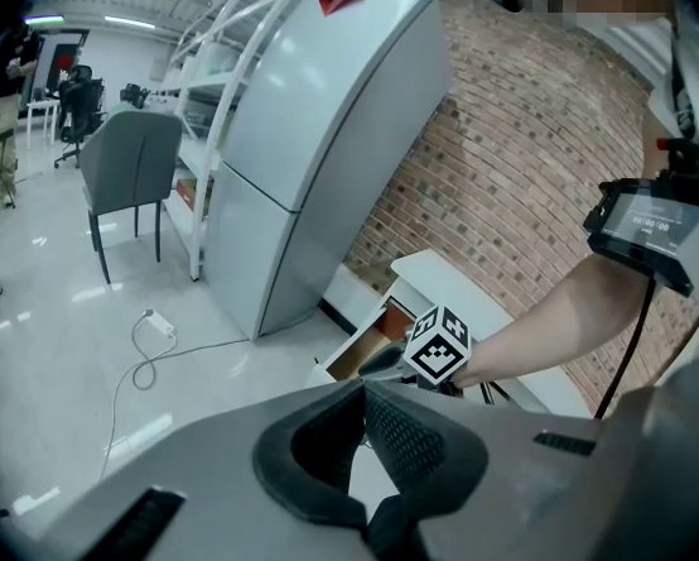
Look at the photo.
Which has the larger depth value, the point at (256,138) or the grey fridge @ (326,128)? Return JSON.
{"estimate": "point at (256,138)"}
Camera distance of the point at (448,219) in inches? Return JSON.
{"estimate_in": 33.1}
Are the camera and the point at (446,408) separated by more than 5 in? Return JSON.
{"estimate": false}
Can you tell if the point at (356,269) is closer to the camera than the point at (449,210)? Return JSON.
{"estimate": false}
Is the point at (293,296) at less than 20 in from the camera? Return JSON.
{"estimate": false}
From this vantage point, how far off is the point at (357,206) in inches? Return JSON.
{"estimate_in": 32.5}
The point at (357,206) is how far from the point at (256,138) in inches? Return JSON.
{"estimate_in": 18.9}
